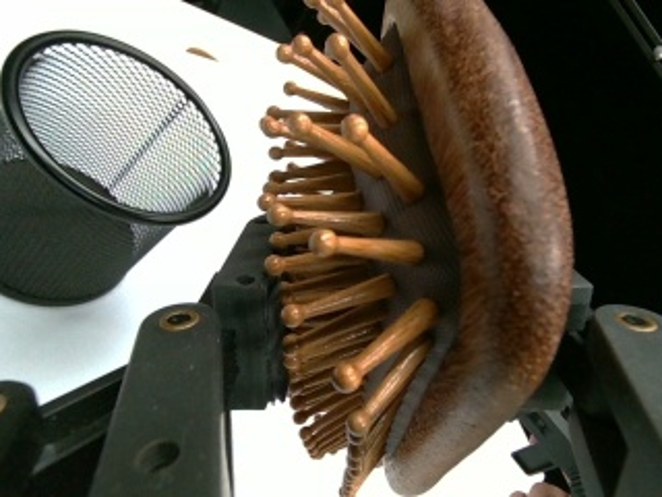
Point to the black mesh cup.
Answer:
(81, 164)

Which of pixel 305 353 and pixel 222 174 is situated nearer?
pixel 305 353

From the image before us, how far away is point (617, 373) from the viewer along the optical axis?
64mm

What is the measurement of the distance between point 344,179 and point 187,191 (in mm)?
146

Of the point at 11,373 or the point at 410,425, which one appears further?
the point at 11,373

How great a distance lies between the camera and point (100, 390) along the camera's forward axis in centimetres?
7.3

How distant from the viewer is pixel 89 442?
2.64 inches

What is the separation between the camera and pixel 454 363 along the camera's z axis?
2.58 inches

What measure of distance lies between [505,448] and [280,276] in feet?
1.60

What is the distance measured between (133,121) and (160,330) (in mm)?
186

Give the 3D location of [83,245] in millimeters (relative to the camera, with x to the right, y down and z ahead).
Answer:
(-100, -1, 187)

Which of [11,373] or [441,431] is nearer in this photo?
[441,431]

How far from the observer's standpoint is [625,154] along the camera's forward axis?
1036mm

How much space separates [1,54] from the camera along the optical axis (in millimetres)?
268

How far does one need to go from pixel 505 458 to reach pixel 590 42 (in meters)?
0.99

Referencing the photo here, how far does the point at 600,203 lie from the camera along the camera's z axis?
108.0 centimetres

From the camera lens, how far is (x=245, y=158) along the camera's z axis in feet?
1.26

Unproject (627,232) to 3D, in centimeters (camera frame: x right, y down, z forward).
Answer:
(73.0, -3.8, 106.2)
